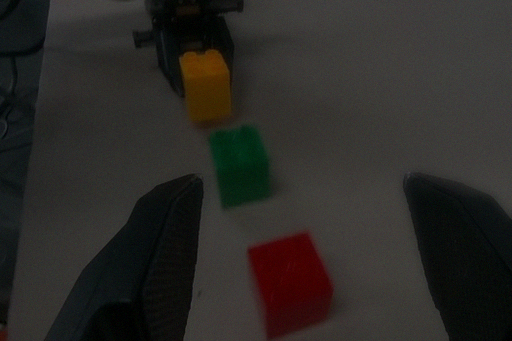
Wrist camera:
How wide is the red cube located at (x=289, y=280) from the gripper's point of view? That'd be about 1.3 inches.
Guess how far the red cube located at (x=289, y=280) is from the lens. 6.7 inches.
